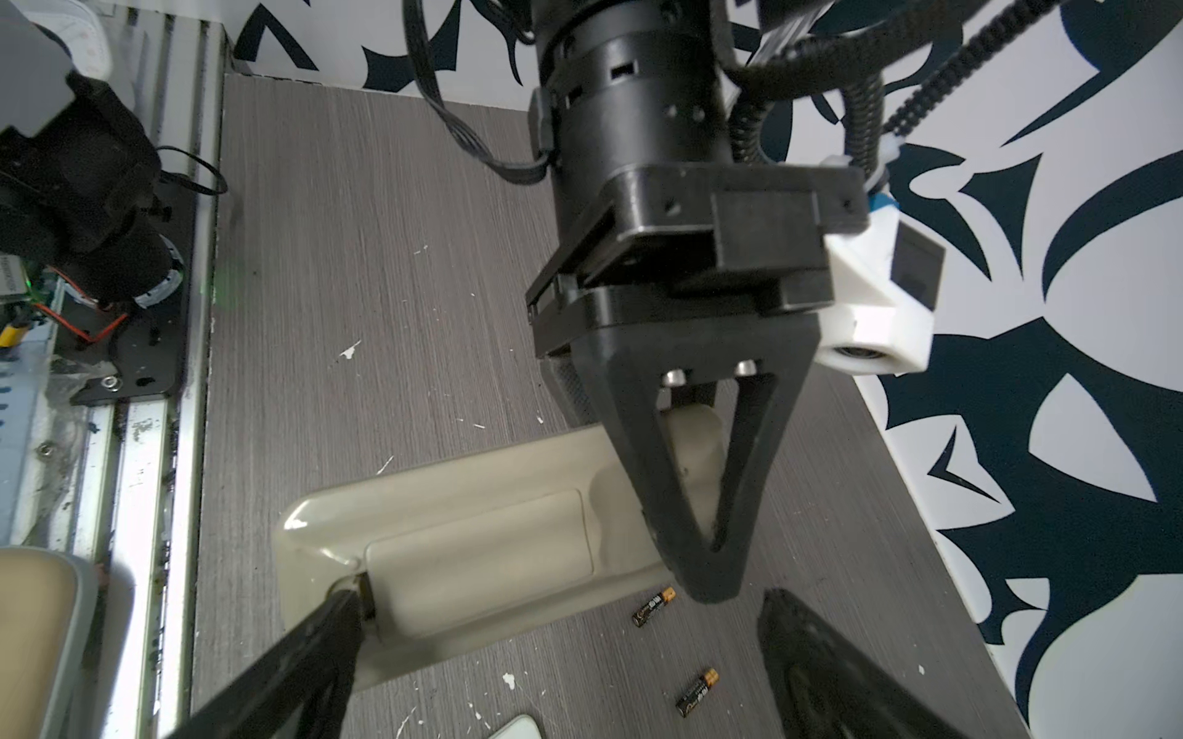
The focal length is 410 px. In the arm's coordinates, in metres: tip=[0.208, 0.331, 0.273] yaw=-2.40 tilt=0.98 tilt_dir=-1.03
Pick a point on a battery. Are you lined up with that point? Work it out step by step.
Battery: at (708, 678)
Going straight down, the gripper lands at: (540, 610)
Offset right in the image ≈ 0.208 m
Offset up in the image ≈ -0.048 m
Image right, in the arm's axes = (cos(yaw), sin(yaw)) = (cos(-2.40), sin(-2.40)) = (-0.737, -0.675)
Image up, in the arm's axes = (-sin(yaw), cos(yaw)) = (0.675, -0.737)
Move = offset right * image right + offset up * image up = 0.208 * (-0.737, -0.675) + (-0.048) * (0.675, -0.737) = (-0.186, -0.105) m
Goal = tip + move = (0.208, 0.331) + (-0.186, -0.105) = (0.022, 0.226) m
Distance to move = sqrt((-0.186)^2 + (-0.105)^2) = 0.214 m
Lined up (within 0.02 m)? 0.214 >= 0.02, so no
